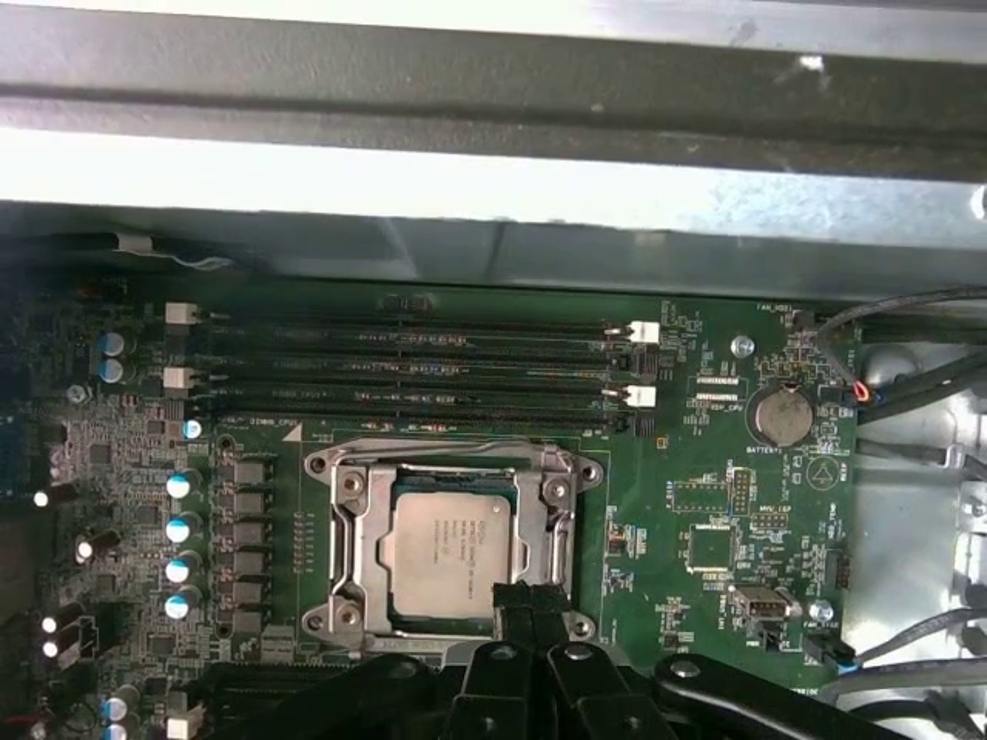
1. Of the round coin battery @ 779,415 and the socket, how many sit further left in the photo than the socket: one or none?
none
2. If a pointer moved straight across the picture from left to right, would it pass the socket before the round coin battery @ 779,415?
yes
